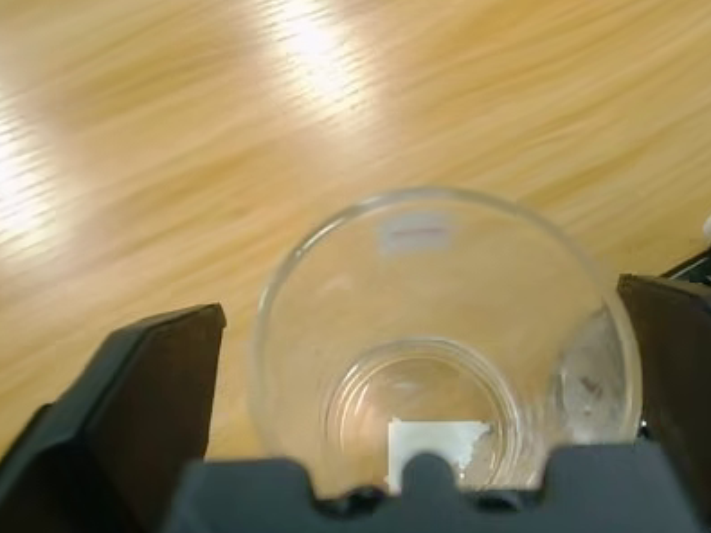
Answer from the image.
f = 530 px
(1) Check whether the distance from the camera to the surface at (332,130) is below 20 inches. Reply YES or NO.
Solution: YES.
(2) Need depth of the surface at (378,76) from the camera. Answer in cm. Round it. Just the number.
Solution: 24
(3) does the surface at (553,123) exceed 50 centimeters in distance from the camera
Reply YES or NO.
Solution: NO.
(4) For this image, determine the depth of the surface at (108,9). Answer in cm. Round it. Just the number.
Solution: 26
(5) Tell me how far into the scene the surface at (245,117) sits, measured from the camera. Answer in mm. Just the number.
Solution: 229
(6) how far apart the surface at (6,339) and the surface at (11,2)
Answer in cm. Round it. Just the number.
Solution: 16
